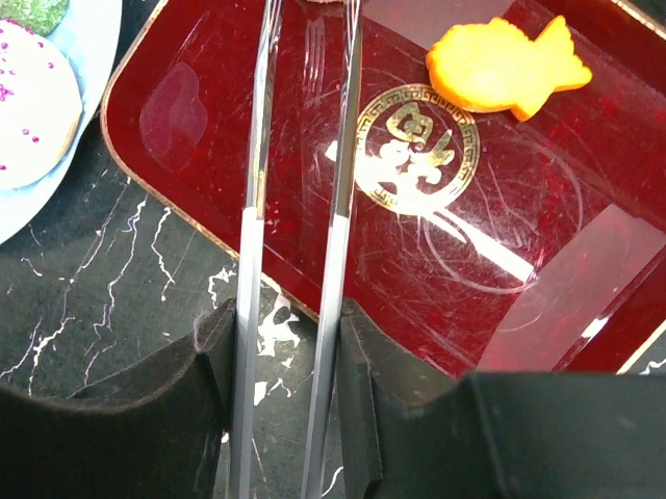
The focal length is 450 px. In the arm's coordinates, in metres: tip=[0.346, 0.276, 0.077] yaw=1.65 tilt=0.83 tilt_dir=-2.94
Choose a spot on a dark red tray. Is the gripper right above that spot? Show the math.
Dark red tray: at (584, 210)
Spot straight below the gripper: (308, 286)
Offset right in the image ≈ 0.118 m
Offset up in the image ≈ 0.033 m
Image right, in the arm's axes = (cos(yaw), sin(yaw)) = (cos(1.65), sin(1.65)) = (-0.079, 0.997)
Image up, in the arm's axes = (-sin(yaw), cos(yaw)) = (-0.997, -0.079)
Move = offset right · image right + offset up · image up = 0.118 · (-0.079, 0.997) + 0.033 · (-0.997, -0.079) = (-0.042, 0.115) m
Goal = tip + move = (0.346, 0.276) + (-0.042, 0.115) = (0.304, 0.391) m
Length of the move = √((-0.042)² + 0.115²) = 0.122 m
Lined up (within 0.02 m)? 0.122 ≥ 0.02, so no
